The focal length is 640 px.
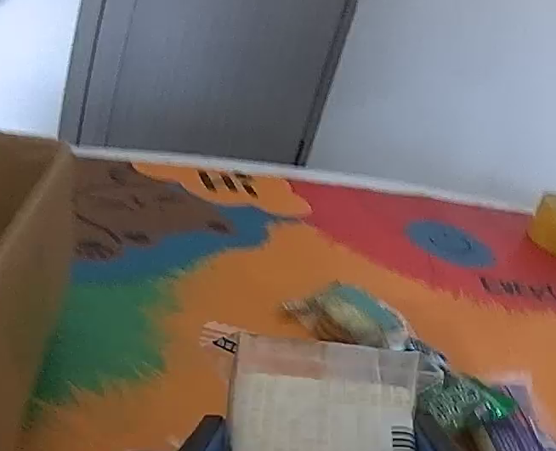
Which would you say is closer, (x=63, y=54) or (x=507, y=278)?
(x=507, y=278)

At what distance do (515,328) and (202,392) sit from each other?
0.883 ft

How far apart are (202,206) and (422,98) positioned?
1.193m

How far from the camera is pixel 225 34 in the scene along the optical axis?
1.883 meters

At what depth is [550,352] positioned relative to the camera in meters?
0.443

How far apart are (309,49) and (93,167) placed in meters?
1.583

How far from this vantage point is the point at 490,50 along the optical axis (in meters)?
1.338

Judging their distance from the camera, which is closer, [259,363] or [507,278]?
[259,363]

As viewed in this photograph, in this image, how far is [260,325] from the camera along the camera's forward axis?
1.246ft

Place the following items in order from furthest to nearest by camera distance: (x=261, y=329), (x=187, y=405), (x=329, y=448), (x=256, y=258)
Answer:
(x=256, y=258) → (x=261, y=329) → (x=187, y=405) → (x=329, y=448)

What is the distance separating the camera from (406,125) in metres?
1.628

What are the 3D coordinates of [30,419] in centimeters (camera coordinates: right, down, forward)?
(-11.4, 8.6, 26.4)

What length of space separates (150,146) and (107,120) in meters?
0.170

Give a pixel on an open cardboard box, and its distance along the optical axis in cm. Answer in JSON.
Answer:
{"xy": [6, 325], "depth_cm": 20.3}

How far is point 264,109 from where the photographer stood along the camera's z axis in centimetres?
205.3

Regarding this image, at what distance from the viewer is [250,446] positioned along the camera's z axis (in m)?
0.129

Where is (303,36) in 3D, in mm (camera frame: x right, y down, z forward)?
(77, -607, 1963)

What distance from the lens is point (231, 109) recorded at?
201.6 cm
